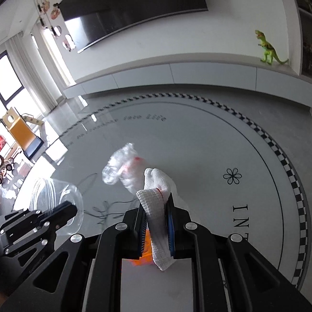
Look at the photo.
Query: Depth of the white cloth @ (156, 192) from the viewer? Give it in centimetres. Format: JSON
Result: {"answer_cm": 10.8}
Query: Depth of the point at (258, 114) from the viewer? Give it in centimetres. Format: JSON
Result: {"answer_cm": 82.2}
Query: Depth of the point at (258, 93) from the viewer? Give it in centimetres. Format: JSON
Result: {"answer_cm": 83.7}
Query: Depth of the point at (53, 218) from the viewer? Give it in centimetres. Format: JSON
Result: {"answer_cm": 12.8}
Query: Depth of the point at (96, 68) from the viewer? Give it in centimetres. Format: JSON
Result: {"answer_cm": 159.9}
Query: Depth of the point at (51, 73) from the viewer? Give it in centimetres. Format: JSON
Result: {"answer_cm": 220.5}
